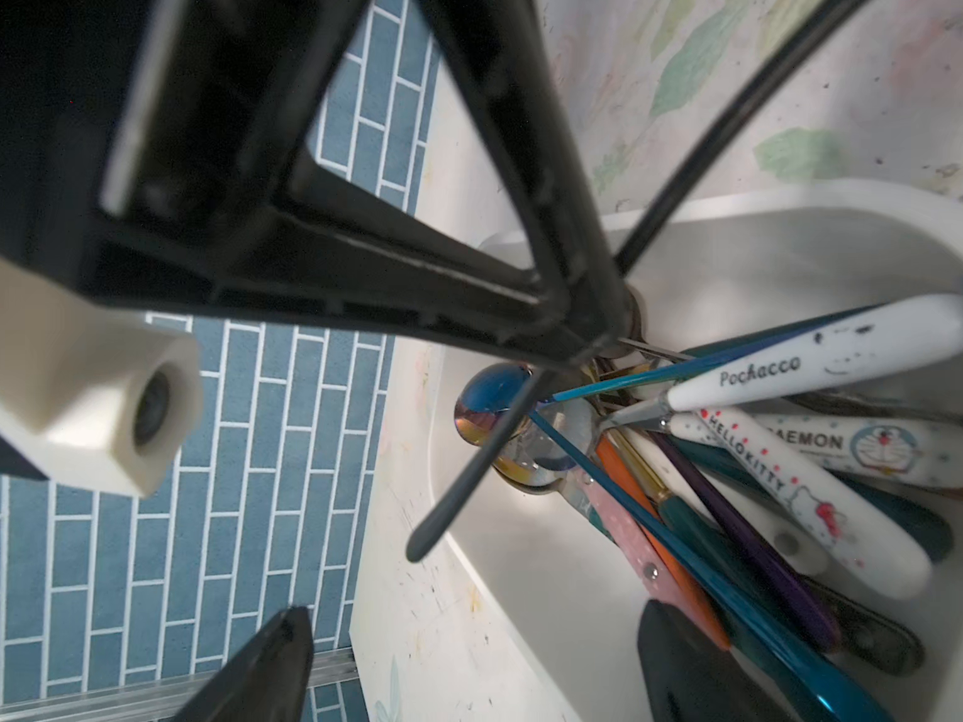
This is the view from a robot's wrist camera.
Please say distance from gripper finger tip until the red-dotted handle at (799,490).
A) 7.8 inches
B) 3.5 inches
C) 1.6 inches
Answer: B)
How much farther forward along the tool axis is the storage box at (865,195) than the fingertips?
A) 1.3 inches
B) 0.2 inches
C) 0.7 inches
D) 0.3 inches
Answer: A)
sideways and vertical correction to aim the gripper at the storage box at (865,195)?
A) right: 3.2 inches; down: 3.1 inches
B) left: 3.2 inches; up: 3.1 inches
C) left: 3.2 inches; down: 3.1 inches
D) right: 3.2 inches; up: 3.1 inches
Answer: D)
Is the plain handle at (774,559) leftward or rightward of the gripper?
A) right
B) left
Answer: A)
